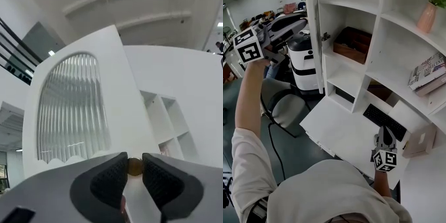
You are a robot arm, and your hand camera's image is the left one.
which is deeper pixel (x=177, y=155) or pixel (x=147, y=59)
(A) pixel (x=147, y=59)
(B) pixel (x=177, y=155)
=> (A) pixel (x=147, y=59)
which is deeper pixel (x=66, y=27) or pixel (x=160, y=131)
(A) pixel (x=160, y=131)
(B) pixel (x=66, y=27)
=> (B) pixel (x=66, y=27)
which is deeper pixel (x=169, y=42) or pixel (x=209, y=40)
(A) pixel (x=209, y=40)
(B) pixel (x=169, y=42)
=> (B) pixel (x=169, y=42)
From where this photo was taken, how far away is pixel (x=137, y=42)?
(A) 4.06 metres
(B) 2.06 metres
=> (A) 4.06 metres
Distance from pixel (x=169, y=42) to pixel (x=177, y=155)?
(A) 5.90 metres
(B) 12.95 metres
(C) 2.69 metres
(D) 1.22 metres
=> (A) 5.90 metres
